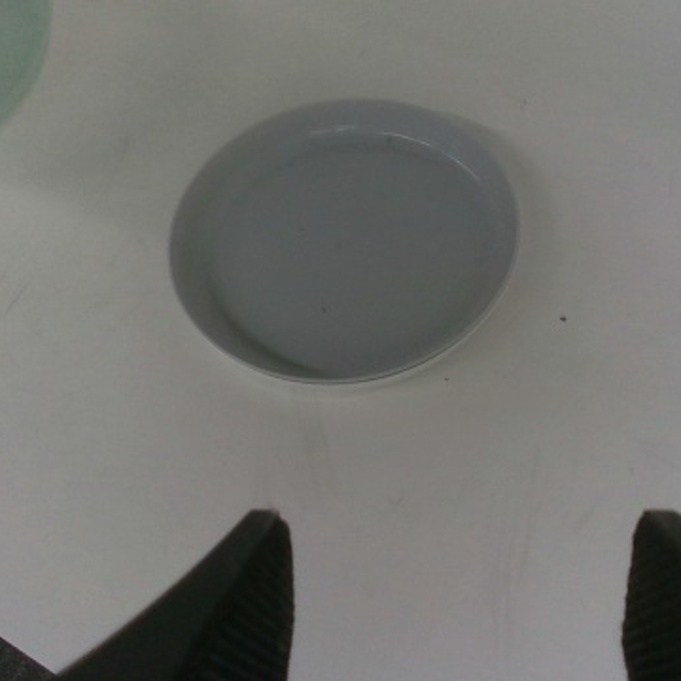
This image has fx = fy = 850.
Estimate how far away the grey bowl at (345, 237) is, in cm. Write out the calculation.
Real span ≈ 18.3 cm
Opposite edges: (171, 242), (515, 242)
Apparent span = 515 - 171 = 344 px
Distance from the camera = focal length · real span / apparent span = 850 · 18.3 / 344 = 45.2 cm
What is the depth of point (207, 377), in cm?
43.8
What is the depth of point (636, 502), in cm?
37.9
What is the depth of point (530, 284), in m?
0.446
